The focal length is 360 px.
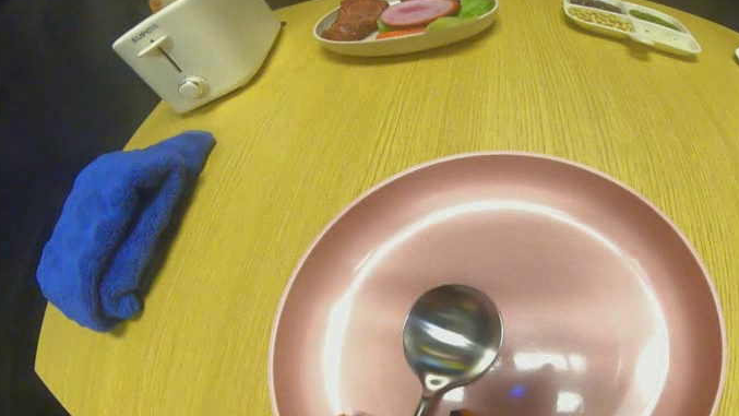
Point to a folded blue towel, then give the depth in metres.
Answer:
(116,224), 0.215 metres

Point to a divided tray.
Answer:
(630,22)

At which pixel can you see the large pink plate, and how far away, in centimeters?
(624,246), 14.3 centimeters

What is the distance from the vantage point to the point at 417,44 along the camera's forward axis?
29.5 cm

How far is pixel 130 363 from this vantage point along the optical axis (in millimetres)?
212

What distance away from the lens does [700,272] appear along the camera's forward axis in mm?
105

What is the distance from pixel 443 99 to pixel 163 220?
23.6 cm

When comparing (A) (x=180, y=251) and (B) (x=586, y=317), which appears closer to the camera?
(B) (x=586, y=317)

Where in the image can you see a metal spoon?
[449,340]

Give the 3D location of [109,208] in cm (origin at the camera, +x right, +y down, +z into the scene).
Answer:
(-19.2, -1.3, 21.5)

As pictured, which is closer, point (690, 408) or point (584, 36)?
point (690, 408)

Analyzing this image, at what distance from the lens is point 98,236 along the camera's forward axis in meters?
0.206

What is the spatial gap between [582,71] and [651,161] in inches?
4.75

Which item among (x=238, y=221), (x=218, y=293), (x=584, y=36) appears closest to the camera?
(x=218, y=293)

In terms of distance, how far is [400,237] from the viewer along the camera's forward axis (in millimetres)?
187

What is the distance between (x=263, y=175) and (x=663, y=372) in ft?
0.959

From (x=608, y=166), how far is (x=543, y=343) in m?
0.134

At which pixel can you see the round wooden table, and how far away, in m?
[547, 105], 0.230 m

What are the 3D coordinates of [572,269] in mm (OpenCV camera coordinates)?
(97, 30, 150)

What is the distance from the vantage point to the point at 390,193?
186 millimetres

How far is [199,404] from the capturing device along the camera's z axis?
17.6 centimetres

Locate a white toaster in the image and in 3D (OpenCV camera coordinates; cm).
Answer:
[200,42], at (-17.5, -20.8, 30.4)

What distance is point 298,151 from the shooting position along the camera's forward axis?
10.80 inches
